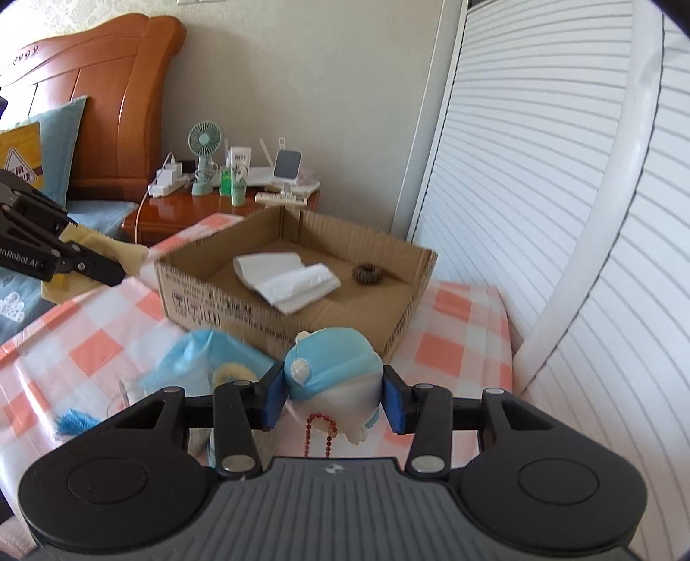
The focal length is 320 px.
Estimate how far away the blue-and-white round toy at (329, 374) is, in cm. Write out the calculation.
Real size ≈ 4.4 cm
Endpoints: (286, 354), (380, 399)
Size in the image = sqrt((380 - 286)^2 + (399 - 354)^2) = 104 px
Depth = focal length * real size / size in the image = 320 * 4.4 / 104 = 13.5 cm
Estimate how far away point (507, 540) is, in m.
0.036
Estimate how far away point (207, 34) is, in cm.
70.3
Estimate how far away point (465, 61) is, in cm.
66.6
